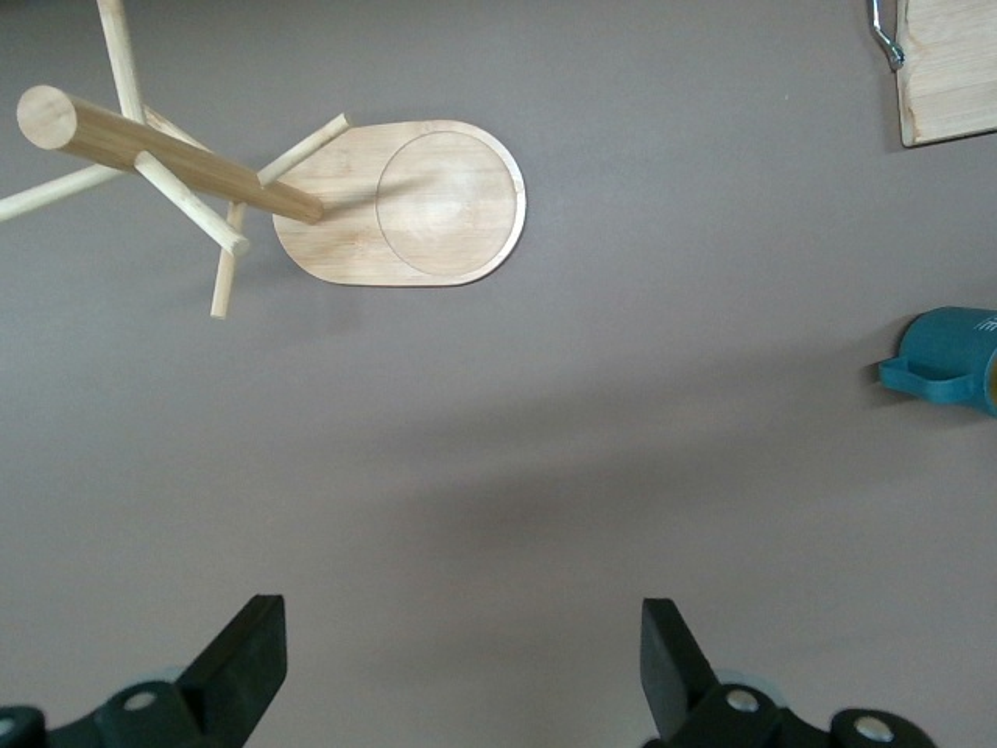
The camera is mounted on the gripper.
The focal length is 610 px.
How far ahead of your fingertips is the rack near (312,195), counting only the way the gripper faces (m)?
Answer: around 0.364 meters
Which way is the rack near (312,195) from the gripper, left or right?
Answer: left
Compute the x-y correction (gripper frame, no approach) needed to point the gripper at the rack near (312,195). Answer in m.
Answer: left 0.152 meters / up 0.188 meters
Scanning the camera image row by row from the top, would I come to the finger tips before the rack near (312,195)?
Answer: no
